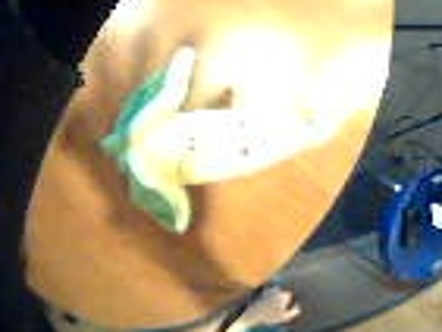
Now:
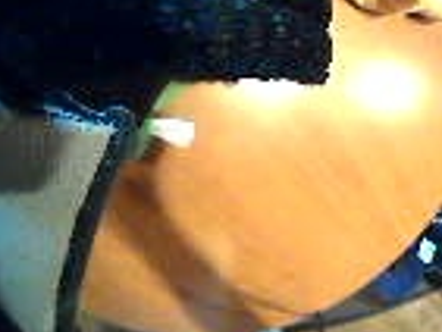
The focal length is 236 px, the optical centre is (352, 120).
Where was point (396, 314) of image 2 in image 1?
[430, 297]
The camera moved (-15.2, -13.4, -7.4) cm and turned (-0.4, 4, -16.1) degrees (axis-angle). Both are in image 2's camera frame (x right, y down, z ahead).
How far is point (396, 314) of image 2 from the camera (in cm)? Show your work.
Same point in image 1: (430, 297)
Lens distortion: too large to triangulate
Estimated depth: about 86.7 cm
